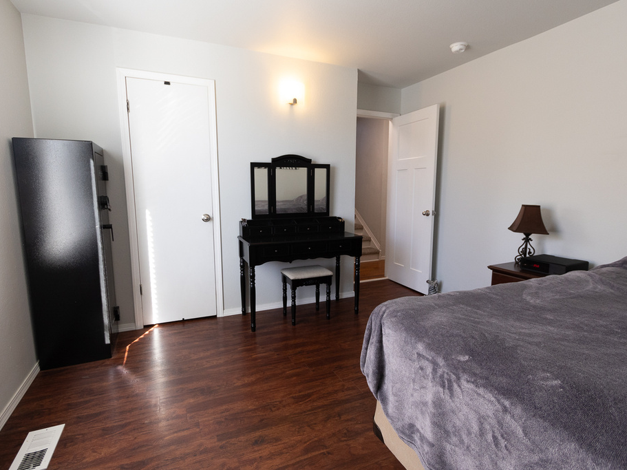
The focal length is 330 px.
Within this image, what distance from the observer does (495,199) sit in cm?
314

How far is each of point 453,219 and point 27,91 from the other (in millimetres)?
3912

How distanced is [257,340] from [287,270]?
0.73m

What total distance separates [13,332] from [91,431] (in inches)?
31.7

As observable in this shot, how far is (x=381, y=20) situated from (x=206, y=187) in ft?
6.45

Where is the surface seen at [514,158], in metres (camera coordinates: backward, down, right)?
(-2.95, -0.68, 1.80)

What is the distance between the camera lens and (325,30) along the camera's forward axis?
262 centimetres

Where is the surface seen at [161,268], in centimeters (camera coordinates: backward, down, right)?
(-298, 30, -135)

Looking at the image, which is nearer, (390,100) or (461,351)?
(461,351)

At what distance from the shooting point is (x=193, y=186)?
3006 millimetres

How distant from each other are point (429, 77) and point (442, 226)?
1.70 meters

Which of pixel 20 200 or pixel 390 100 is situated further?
pixel 390 100

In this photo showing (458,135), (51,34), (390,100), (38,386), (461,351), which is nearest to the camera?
(461,351)

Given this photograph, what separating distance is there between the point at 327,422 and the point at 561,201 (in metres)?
2.42

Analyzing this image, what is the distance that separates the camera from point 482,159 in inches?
128

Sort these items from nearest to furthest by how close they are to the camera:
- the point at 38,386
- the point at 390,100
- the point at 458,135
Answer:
the point at 38,386 → the point at 458,135 → the point at 390,100

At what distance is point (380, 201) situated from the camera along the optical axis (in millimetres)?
5487

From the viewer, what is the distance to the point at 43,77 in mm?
2505

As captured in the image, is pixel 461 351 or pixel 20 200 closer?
pixel 461 351

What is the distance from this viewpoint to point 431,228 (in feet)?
12.2

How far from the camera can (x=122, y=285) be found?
9.46 ft

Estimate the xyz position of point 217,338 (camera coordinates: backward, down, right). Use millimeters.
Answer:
(-2776, 860, -800)

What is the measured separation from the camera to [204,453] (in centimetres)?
156
